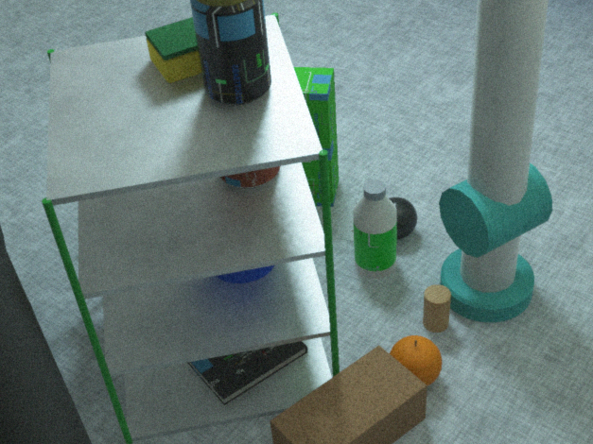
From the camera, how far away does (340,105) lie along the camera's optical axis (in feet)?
5.24

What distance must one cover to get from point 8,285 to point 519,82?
0.57 m

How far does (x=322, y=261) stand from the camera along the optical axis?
4.293ft

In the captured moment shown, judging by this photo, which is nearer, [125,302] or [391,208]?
[125,302]

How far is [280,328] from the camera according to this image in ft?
3.40

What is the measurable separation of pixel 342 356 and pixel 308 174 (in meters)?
0.31

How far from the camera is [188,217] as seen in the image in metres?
0.99

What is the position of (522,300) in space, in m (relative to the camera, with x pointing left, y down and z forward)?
(-0.300, 0.105, 1.186)

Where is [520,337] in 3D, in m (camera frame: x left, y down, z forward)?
(-0.296, 0.153, 1.178)

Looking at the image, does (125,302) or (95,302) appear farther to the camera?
(95,302)

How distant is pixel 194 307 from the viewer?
3.507 feet

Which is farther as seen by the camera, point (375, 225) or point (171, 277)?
point (375, 225)

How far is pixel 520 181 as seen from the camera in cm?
107.5

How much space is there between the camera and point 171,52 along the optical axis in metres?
0.94

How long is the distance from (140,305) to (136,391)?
13.6 centimetres

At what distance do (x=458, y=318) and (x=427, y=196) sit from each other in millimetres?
255

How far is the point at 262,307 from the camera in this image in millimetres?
1062
